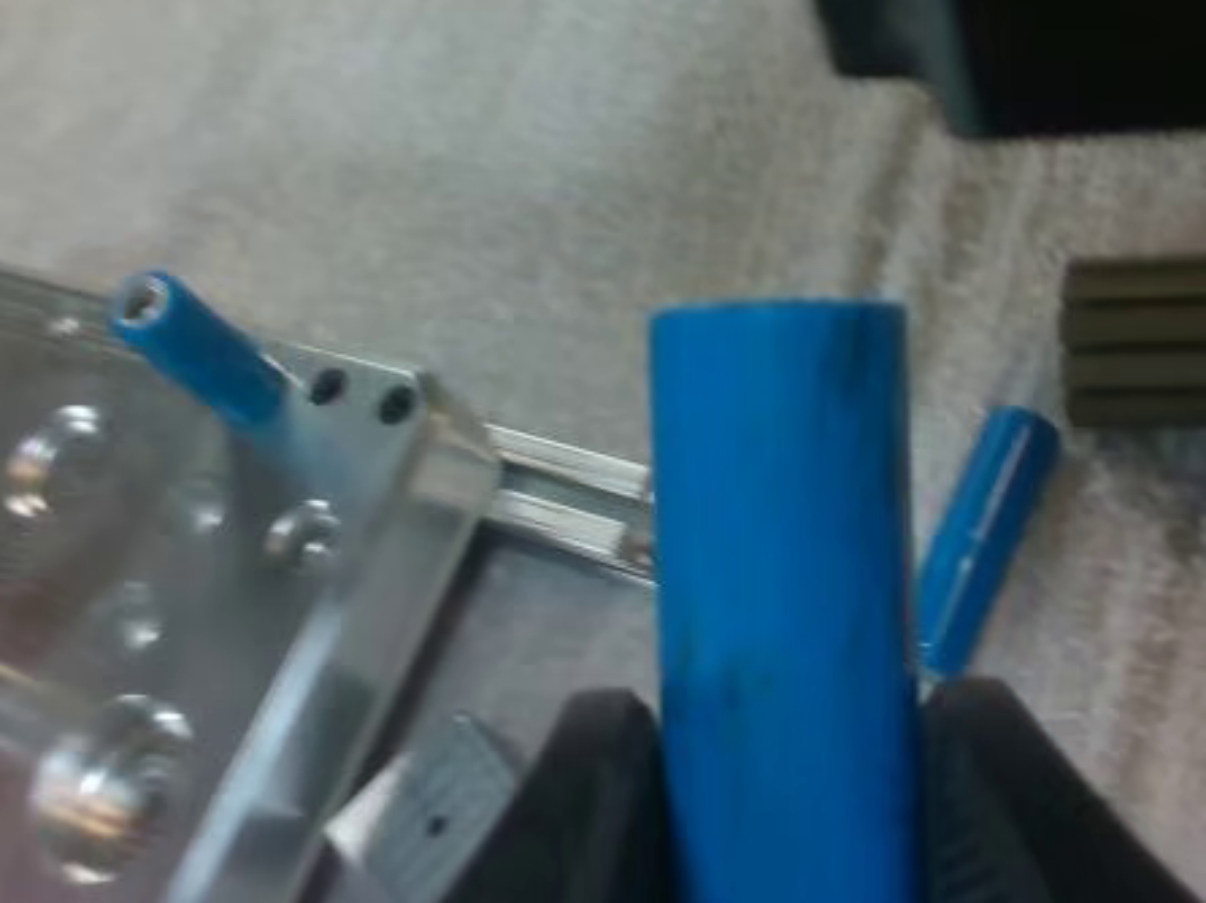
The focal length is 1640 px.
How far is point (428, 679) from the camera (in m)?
0.420
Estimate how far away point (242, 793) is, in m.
0.360
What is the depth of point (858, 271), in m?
0.438
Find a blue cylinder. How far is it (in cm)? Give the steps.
Location: (780, 398)
Opposite edges: (661, 618), (907, 611)
Span in the image = sqrt((907 - 661)^2 + (618 - 611)^2) = 246 px
Physical span: about 1.4 cm
Distance from the camera = focal length * physical span / span in the image = 1640 * 1.4 / 246 = 9.3 cm
